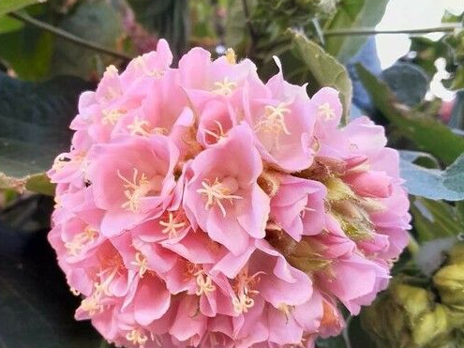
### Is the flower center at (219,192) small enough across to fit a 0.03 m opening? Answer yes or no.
yes

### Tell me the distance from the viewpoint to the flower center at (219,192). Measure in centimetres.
32.9 cm

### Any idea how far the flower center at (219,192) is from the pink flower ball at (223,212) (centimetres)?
0.6 cm

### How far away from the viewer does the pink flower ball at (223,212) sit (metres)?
0.328 m

